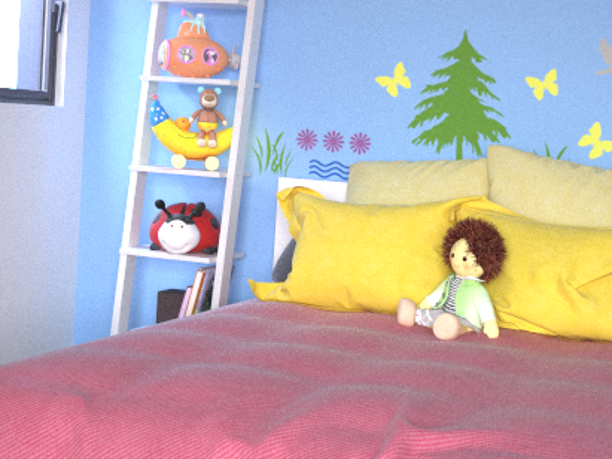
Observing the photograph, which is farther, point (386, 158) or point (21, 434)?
point (386, 158)

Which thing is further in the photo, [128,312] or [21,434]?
[128,312]

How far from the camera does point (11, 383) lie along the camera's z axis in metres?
2.69

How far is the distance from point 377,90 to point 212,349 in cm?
163

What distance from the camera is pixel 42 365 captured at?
2.79m

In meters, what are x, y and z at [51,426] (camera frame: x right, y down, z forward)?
(-0.49, 0.38, 2.54)

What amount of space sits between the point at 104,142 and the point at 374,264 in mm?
1498

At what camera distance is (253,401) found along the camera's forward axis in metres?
2.59

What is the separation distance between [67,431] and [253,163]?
2210 mm

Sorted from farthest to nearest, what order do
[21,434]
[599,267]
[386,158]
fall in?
1. [386,158]
2. [599,267]
3. [21,434]

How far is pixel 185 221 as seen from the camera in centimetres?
434

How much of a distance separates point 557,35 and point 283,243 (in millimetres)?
1141

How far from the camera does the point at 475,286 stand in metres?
3.52

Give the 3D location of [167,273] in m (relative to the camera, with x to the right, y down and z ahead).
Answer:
(-0.50, 0.16, 4.78)

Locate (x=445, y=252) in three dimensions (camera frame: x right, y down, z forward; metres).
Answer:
(0.38, 0.06, 3.61)

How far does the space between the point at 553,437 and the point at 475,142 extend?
2.03m

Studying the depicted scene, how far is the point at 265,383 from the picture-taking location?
107 inches

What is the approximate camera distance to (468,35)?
4327mm

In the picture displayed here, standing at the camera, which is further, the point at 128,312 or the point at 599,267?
the point at 128,312

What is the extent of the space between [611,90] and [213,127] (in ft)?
4.29

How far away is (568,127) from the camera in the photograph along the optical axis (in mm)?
4226

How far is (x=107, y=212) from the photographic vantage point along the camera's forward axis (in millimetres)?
4851

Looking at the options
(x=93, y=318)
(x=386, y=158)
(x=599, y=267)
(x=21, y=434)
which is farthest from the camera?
(x=93, y=318)
